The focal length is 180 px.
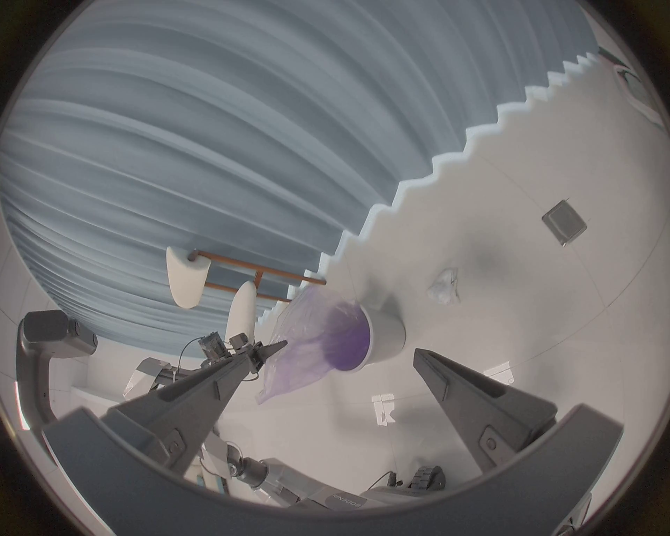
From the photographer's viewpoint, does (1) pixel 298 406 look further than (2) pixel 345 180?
Yes

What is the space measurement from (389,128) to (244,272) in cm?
96.9

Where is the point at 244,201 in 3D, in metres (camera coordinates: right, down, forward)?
(-0.359, -0.265, 0.651)

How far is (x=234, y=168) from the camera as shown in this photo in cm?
50.1

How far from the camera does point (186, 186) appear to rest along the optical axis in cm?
50.8

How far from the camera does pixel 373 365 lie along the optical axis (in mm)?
659

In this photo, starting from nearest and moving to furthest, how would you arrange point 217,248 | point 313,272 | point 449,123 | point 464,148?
point 449,123 < point 464,148 < point 217,248 < point 313,272

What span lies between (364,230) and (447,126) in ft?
1.920

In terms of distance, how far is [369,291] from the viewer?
30.99 inches

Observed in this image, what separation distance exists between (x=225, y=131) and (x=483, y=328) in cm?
98.1

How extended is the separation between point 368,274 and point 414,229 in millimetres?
280

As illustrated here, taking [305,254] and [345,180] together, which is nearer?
[345,180]

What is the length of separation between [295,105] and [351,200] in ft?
1.494

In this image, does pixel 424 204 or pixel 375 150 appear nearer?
pixel 375 150

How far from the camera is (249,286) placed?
0.741m

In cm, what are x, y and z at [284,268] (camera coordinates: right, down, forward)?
(-28.2, 0.1, 100.5)

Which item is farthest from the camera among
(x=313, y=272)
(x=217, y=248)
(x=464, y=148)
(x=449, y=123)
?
(x=313, y=272)

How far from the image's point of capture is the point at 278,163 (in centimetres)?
56.6

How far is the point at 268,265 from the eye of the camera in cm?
94.9

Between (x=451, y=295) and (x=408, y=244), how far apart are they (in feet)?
0.916

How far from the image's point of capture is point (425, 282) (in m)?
0.604

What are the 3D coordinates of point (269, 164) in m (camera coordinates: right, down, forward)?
(-0.224, -0.358, 0.549)

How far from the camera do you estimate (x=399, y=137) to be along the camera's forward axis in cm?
51.3
